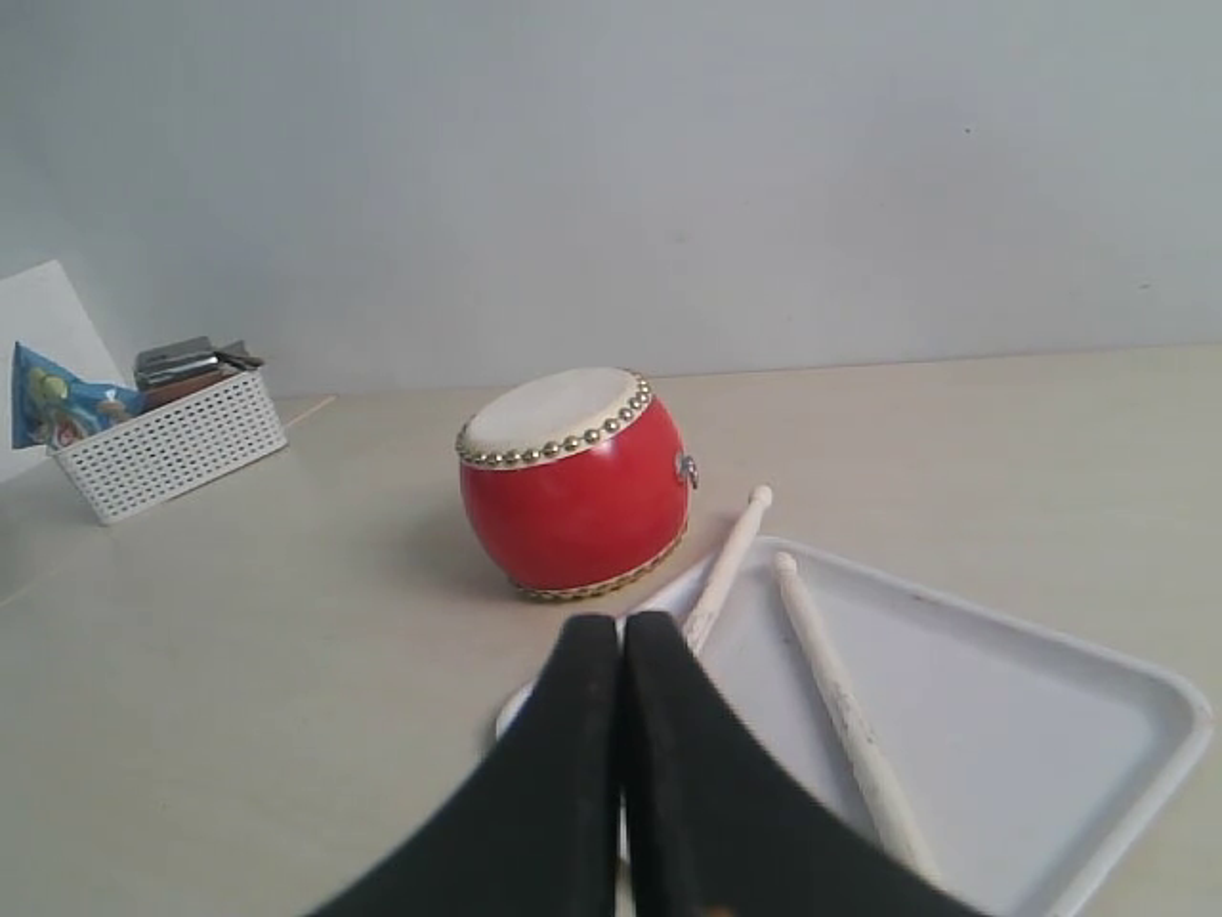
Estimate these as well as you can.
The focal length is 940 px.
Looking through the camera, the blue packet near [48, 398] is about 95 centimetres away.
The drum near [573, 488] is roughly 13 centimetres across.
